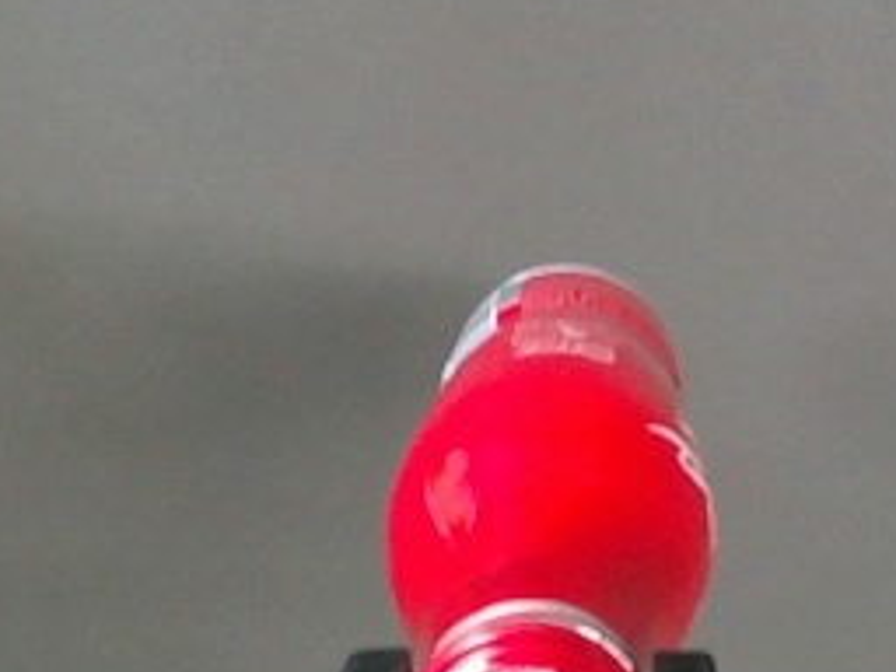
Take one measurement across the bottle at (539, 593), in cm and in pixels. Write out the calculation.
Real size ≈ 4.2 cm
Endpoints: (393, 593), (701, 593)
Apparent size = 701 - 393 = 308 px
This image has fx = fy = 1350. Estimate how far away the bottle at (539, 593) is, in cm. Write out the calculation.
Distance = focal length · real size / apparent size = 1350 · 4.2 / 308 = 18.4 cm
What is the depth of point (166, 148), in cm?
47.8
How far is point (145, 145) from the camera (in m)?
0.477
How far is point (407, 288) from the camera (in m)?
0.490
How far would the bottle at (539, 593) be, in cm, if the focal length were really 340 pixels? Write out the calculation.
Distance = focal length · real size / apparent size = 340 · 4.2 / 308 = 4.6 cm
